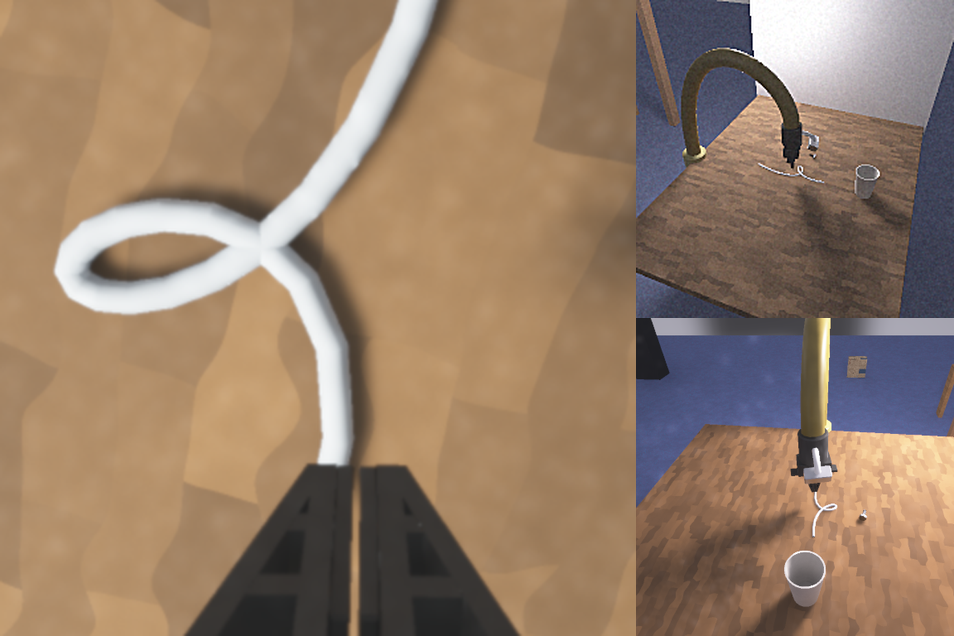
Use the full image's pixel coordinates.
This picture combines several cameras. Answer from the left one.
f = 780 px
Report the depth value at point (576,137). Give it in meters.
0.143

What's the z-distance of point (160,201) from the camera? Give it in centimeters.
14.8

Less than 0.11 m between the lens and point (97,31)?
nope

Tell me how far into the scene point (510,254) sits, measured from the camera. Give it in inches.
6.0

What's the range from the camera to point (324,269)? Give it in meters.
0.155

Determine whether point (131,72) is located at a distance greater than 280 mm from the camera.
nope

